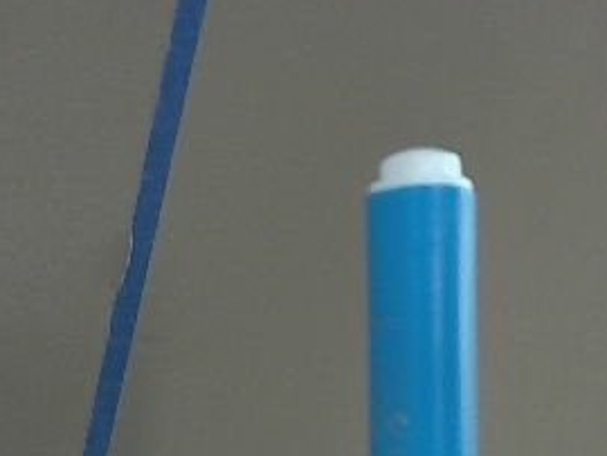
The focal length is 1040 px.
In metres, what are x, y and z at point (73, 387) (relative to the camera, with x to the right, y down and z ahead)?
(-0.095, 0.066, 0.425)

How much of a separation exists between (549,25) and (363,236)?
11.0cm

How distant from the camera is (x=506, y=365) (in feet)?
1.539

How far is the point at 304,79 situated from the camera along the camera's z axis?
39.9 cm

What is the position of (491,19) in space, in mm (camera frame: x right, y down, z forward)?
(72, -79, 406)

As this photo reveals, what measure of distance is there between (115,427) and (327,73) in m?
0.172

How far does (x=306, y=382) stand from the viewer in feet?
1.474

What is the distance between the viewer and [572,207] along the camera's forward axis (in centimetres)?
44.6

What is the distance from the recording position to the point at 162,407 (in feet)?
1.436

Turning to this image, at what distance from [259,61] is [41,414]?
6.65 inches

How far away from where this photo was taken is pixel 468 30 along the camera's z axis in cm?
40.6

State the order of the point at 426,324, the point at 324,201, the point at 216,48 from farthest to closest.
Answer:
the point at 324,201
the point at 216,48
the point at 426,324

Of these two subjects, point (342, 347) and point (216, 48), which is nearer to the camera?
point (216, 48)

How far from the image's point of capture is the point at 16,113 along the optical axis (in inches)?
14.99

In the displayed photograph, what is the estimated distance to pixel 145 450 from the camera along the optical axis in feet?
1.454

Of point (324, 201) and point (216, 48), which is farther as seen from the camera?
point (324, 201)

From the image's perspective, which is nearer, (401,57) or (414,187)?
(414,187)

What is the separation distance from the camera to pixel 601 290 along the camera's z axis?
1.525 ft

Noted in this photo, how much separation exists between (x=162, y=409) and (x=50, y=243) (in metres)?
0.088

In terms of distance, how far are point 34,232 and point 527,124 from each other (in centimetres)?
19.9

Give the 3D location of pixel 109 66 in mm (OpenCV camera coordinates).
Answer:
(-69, -57, 382)

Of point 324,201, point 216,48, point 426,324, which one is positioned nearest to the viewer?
point 426,324

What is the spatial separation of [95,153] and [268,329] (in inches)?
4.05
